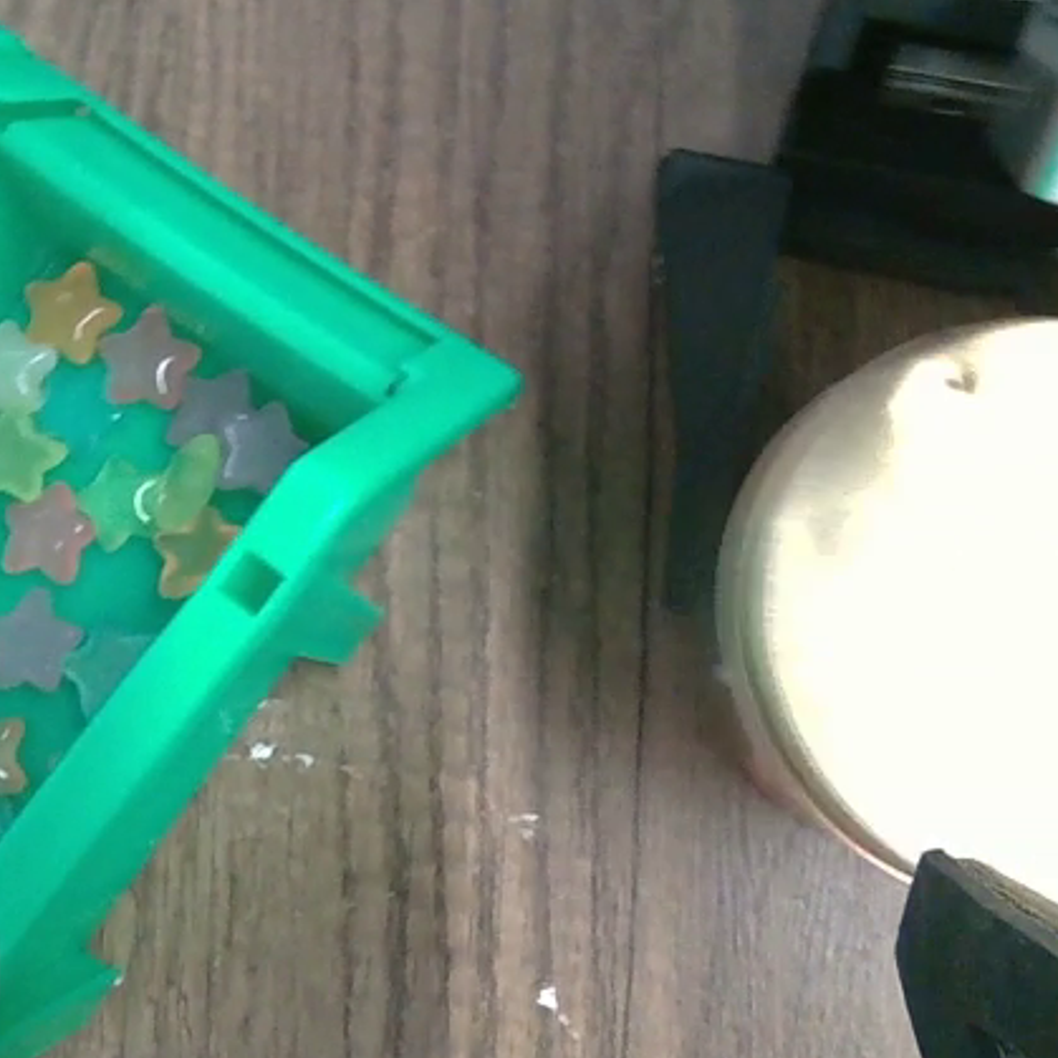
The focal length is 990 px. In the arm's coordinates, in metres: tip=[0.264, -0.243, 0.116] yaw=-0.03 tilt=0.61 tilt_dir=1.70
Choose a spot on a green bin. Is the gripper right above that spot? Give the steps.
Green bin: at (357, 493)
Where the gripper would land: (505, 821)
Offset right in the picture ≈ -0.016 m
Offset up in the picture ≈ 0.051 m
Picture right, in the arm's axes = (cos(yaw), sin(yaw)) = (cos(-0.03), sin(-0.03)) = (1.000, -0.030)
Picture up, in the arm's axes = (-sin(yaw), cos(yaw)) = (0.030, 1.000)
Move = offset right × picture right + offset up × picture up = -0.016 × (1.000, -0.030) + 0.051 × (0.030, 1.000) = (-0.014, 0.051) m
Target = tip + move = (0.264, -0.243) + (-0.014, 0.051) = (0.250, -0.192) m
Distance to move = √((-0.014)² + 0.051²) = 0.053 m
Lined up (within 0.02 m)? 0.053 ≥ 0.02, so no
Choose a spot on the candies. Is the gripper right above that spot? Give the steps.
Candies: at (54, 521)
Where the gripper would land: (505, 821)
Offset right in the picture ≈ -0.095 m
Offset up in the picture ≈ 0.064 m
Picture right, in the arm's axes = (cos(yaw), sin(yaw)) = (cos(-0.03), sin(-0.03)) = (1.000, -0.030)
Picture up, in the arm's axes = (-sin(yaw), cos(yaw)) = (0.030, 1.000)
Move = offset right × picture right + offset up × picture up = -0.095 × (1.000, -0.030) + 0.064 × (0.030, 1.000) = (-0.093, 0.067) m
Target = tip + move = (0.264, -0.243) + (-0.093, 0.067) = (0.171, -0.176) m
Distance to move = √((-0.093)² + 0.067²) = 0.115 m
Lined up (within 0.02 m)? 0.115 ≥ 0.02, so no
